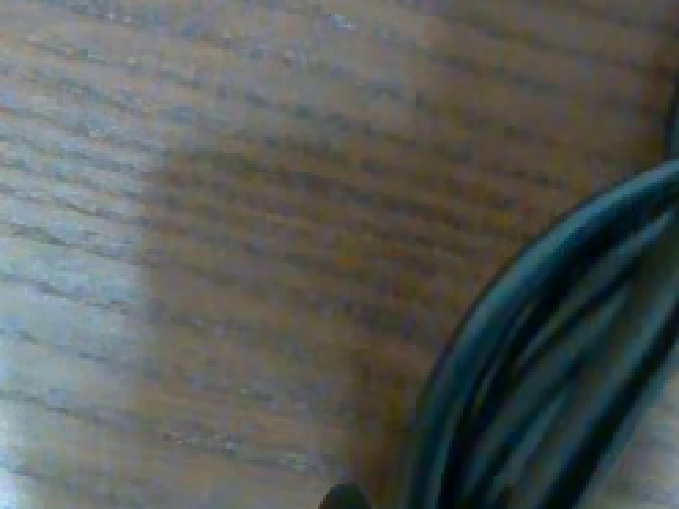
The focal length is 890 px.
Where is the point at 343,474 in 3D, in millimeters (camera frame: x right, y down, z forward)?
(1, 25, 101)

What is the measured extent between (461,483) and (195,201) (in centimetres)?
4.0

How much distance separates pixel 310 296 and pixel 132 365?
0.021 metres

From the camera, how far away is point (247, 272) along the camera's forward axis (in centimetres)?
9.7

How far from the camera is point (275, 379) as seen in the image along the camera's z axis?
9.9cm

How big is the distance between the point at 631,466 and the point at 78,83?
0.074 m

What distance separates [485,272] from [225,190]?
1.15 inches

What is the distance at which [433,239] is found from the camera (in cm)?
9.6

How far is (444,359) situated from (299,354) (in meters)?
0.018

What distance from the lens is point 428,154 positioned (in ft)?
0.308

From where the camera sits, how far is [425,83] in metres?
0.092

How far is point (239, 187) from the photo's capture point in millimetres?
95

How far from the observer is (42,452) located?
10.1cm

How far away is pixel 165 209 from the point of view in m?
0.096

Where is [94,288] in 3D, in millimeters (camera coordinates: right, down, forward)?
(-26, 4, 97)

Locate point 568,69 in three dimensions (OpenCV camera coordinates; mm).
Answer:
(24, -20, 92)

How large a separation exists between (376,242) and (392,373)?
1.5 cm

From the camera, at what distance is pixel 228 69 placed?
0.093 metres
